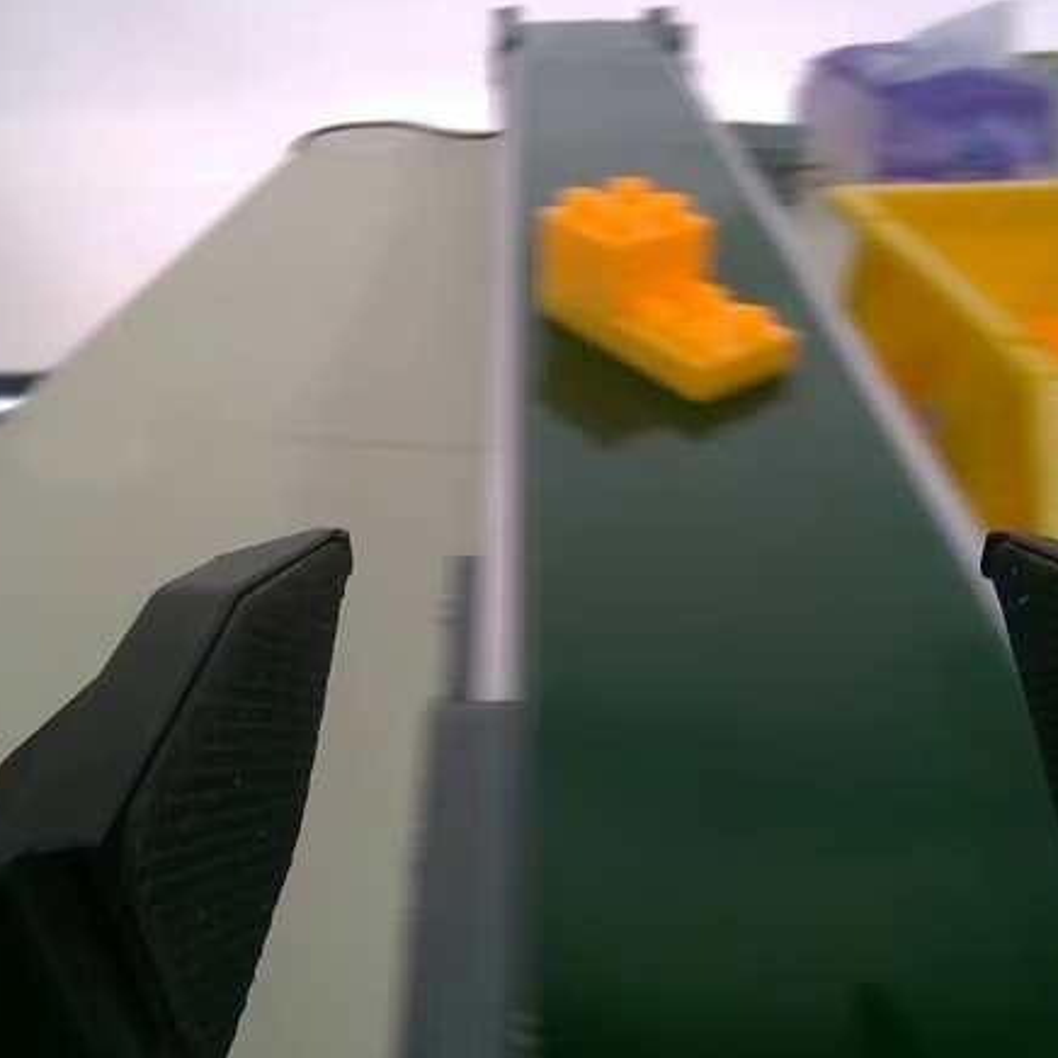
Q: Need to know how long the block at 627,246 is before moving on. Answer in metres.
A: 0.072 metres
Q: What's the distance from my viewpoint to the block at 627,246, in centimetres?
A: 22.5 centimetres
